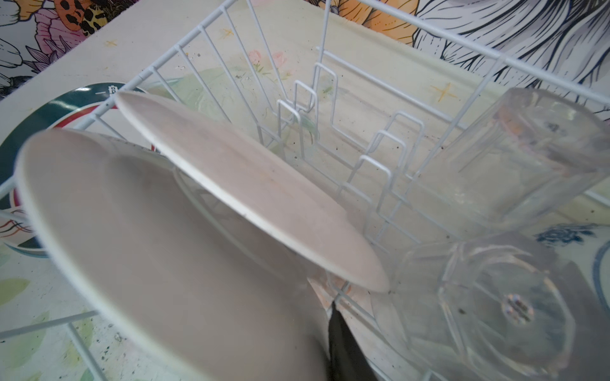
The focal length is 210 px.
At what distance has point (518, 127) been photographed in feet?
0.423

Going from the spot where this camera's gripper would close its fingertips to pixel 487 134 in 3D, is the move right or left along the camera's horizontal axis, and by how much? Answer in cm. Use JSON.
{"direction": "right", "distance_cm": 12.7}

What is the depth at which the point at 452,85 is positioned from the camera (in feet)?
0.922

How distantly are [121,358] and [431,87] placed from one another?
0.447 m

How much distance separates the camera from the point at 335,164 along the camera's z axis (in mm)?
251

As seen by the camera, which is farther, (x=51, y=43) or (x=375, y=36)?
(x=51, y=43)

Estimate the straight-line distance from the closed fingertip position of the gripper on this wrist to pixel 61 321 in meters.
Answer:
0.266

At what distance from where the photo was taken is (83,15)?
38.6 cm

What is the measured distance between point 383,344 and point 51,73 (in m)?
0.570

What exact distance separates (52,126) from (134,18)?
233 mm

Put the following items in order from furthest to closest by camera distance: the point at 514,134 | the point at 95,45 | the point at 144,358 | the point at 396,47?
1. the point at 95,45
2. the point at 396,47
3. the point at 144,358
4. the point at 514,134

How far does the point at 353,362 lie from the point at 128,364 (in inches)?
9.29

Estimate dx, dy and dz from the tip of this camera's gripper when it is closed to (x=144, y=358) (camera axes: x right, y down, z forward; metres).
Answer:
(-0.141, 0.084, 0.101)

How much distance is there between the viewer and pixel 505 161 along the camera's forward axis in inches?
5.32

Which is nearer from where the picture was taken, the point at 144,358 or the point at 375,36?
the point at 144,358

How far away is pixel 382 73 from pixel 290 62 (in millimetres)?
133

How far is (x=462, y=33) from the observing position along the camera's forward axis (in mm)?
282

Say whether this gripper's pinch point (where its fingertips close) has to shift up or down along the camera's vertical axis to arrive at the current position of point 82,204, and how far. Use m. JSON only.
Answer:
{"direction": "up", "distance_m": 0.050}

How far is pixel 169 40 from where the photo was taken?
34.4 cm

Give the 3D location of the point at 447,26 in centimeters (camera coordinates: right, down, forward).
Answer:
(19.8, -22.0, 28.5)

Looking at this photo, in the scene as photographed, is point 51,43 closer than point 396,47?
No

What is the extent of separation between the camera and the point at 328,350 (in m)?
0.081

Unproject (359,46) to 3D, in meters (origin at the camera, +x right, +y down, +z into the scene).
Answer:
(0.090, -0.215, 0.315)

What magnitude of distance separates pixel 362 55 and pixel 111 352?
0.439 metres

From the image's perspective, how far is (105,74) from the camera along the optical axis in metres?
0.325

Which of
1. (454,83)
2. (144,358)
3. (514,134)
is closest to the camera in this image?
(514,134)

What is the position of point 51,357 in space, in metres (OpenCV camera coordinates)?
(-0.233, 0.136, 0.200)
